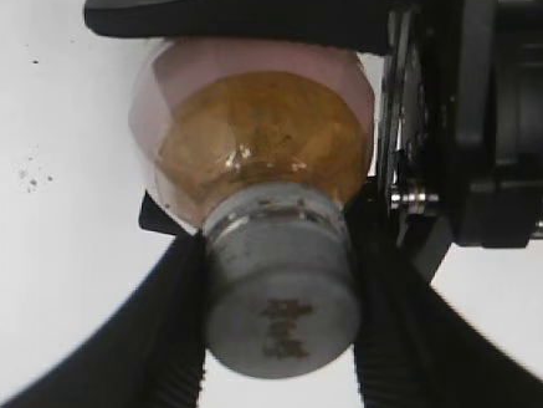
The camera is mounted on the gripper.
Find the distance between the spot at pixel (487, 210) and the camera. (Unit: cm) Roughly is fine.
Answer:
13cm
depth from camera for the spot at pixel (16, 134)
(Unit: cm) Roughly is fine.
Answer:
33cm
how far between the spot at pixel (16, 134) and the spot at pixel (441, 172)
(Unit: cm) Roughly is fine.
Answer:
26cm
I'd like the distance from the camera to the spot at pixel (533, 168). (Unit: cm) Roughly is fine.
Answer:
13cm
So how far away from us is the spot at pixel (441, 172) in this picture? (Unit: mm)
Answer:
142mm
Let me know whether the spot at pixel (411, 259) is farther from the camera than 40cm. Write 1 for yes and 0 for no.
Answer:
0
